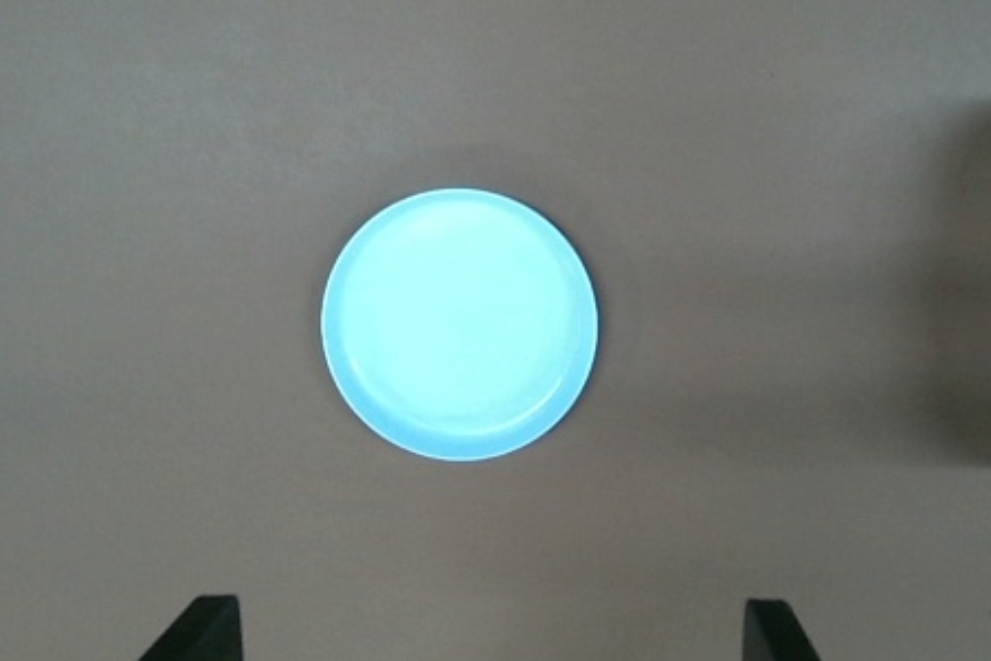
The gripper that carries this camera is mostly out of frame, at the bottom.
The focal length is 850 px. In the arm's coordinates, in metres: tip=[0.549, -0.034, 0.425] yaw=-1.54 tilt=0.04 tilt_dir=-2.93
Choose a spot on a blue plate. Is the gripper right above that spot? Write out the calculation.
Blue plate: pixel (462, 323)
Where the gripper would land: (526, 336)
Error right in the picture ≈ -0.044 m
Error up in the picture ≈ 0.009 m
Picture right, in the arm's axes = (cos(yaw), sin(yaw)) = (cos(-1.54), sin(-1.54)) = (0.031, -1.000)
Picture up, in the arm's axes = (-sin(yaw), cos(yaw)) = (1.000, 0.031)
Move = error right × picture right + error up × picture up = -0.044 × (0.031, -1.000) + 0.009 × (1.000, 0.031) = (0.008, 0.044) m
New position = tip + move = (0.549, -0.034) + (0.008, 0.044) = (0.557, 0.010) m
Length of the move = √(0.008² + 0.044²) = 0.045 m
Lined up (within 0.02 m)? 0.045 ≥ 0.02, so no
